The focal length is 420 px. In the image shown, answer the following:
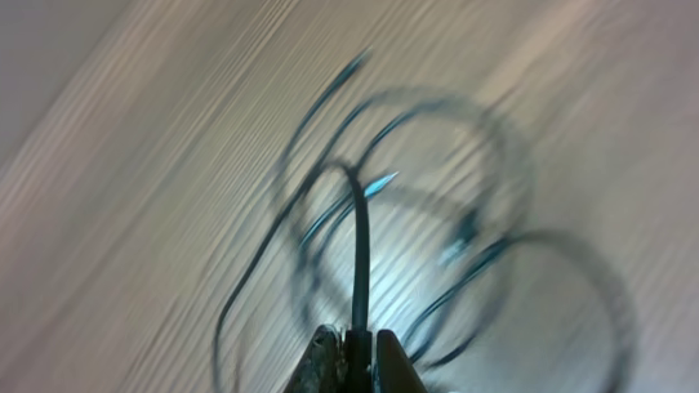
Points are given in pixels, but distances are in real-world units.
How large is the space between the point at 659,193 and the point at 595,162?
0.052m

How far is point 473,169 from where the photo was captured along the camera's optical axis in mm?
344

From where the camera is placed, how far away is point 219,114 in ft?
1.337

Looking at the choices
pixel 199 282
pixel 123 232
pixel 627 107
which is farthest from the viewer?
pixel 123 232

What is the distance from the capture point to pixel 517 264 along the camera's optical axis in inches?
12.66

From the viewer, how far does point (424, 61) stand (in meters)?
0.372

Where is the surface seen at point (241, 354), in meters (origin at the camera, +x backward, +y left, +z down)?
(-0.356, 0.090, 0.134)

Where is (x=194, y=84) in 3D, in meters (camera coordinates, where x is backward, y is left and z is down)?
(-0.421, 0.154, -0.111)

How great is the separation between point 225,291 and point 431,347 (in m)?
0.182

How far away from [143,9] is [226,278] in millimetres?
306

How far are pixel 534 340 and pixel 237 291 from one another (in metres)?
0.245

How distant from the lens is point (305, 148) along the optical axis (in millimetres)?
380

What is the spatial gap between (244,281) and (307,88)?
0.184 meters

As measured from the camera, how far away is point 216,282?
0.374m

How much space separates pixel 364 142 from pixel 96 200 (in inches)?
10.65

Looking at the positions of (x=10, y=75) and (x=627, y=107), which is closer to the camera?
(x=627, y=107)

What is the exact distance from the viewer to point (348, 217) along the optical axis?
0.359m

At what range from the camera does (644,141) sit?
12.53 inches

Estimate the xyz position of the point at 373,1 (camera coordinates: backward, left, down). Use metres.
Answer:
(-0.396, -0.023, -0.185)

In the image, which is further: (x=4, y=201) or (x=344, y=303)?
(x=4, y=201)

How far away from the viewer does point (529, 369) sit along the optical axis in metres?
0.305

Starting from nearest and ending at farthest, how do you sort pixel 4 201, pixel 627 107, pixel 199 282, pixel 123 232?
1. pixel 627 107
2. pixel 199 282
3. pixel 123 232
4. pixel 4 201

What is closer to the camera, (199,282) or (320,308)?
(320,308)
